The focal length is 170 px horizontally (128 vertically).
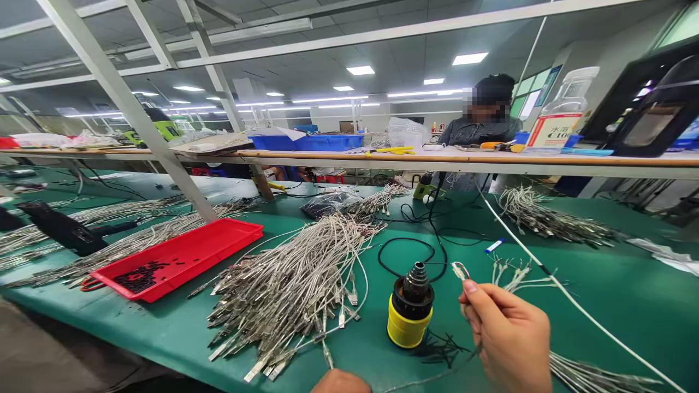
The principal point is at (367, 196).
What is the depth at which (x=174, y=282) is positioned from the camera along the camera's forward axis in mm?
501

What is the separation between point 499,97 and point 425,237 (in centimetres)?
98.6

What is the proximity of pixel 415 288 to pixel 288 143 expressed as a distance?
0.632 metres

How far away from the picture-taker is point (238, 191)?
124.2 centimetres

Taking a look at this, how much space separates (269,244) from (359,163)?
0.563m

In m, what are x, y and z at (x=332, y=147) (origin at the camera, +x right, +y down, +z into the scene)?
(-0.112, -0.210, 0.554)

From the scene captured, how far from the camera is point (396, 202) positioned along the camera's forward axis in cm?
103.6

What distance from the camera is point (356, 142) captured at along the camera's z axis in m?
0.675

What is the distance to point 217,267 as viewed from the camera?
0.568 m

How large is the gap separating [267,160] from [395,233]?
593 millimetres

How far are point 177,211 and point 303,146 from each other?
3.379 ft

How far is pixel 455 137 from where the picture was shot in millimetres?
1089

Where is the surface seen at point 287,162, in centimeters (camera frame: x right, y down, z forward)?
(-24.1, -13.7, 51.6)

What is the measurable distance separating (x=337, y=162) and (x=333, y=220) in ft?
1.137

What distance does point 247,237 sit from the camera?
2.169 feet

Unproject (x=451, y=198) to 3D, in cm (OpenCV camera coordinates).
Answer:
(55.0, 1.6, 111.6)

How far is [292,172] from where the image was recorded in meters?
2.373

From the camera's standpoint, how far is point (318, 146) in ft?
1.839
